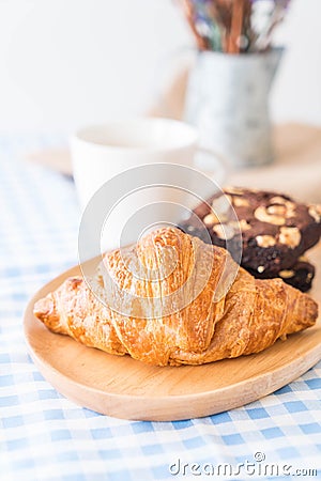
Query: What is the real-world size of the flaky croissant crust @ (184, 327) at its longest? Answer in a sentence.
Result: The object referred to as the flaky croissant crust @ (184, 327) is roughly 15.7 cm long.
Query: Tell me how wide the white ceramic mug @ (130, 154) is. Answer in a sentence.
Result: The white ceramic mug @ (130, 154) measures 8.5 cm across.
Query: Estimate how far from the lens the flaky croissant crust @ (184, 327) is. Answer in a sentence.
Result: The camera sees the flaky croissant crust @ (184, 327) at a depth of 61.6 cm.
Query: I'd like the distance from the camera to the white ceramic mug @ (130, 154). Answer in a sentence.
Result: Seen from the camera, the white ceramic mug @ (130, 154) lies at a depth of 78.4 cm.
